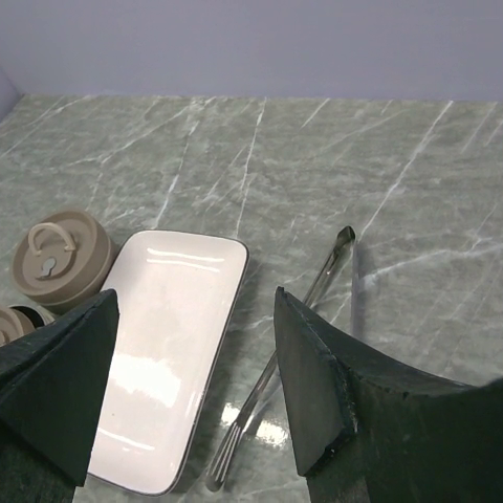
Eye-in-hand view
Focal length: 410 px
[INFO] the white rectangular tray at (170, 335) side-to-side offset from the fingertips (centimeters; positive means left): 3.4
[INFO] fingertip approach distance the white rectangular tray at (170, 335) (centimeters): 11.9
